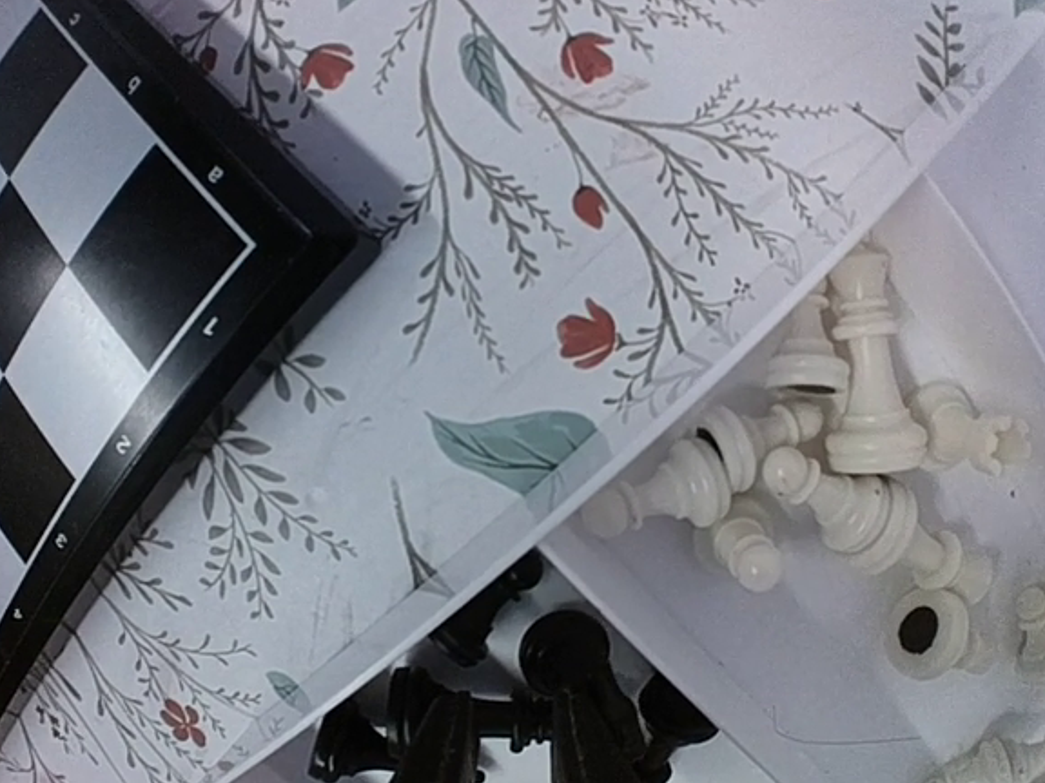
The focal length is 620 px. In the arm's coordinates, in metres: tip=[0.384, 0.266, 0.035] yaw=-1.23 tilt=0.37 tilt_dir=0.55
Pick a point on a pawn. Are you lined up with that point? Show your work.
Pawn: pixel (465, 633)
Spot straight below the gripper: (518, 655)
Offset right in the image ≈ -0.008 m
Offset up in the image ≈ 0.010 m
Image right, in the arm's axes = (cos(yaw), sin(yaw)) = (cos(-1.23), sin(-1.23)) = (0.334, -0.942)
Image up, in the arm's axes = (-sin(yaw), cos(yaw)) = (0.942, 0.334)
Move = offset right × image right + offset up × image up = -0.008 × (0.334, -0.942) + 0.010 × (0.942, 0.334) = (0.007, 0.011) m
Goal = tip + move = (0.384, 0.266) + (0.007, 0.011) = (0.391, 0.277) m
Length of the move = √(0.007² + 0.011²) = 0.013 m
Lined up (within 0.02 m)? 0.013 < 0.02, so yes
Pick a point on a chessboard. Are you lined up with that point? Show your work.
Chessboard: pixel (122, 241)
Spot straight below the gripper: (518, 655)
Offset right in the image ≈ -0.073 m
Offset up in the image ≈ 0.084 m
Image right, in the arm's axes = (cos(yaw), sin(yaw)) = (cos(-1.23), sin(-1.23)) = (0.334, -0.942)
Image up, in the arm's axes = (-sin(yaw), cos(yaw)) = (0.942, 0.334)
Move = offset right × image right + offset up × image up = -0.073 × (0.334, -0.942) + 0.084 × (0.942, 0.334) = (0.055, 0.097) m
Goal = tip + move = (0.384, 0.266) + (0.055, 0.097) = (0.439, 0.363) m
Length of the move = √(0.055² + 0.097²) = 0.112 m
Lined up (within 0.02 m)? 0.112 ≥ 0.02, so no
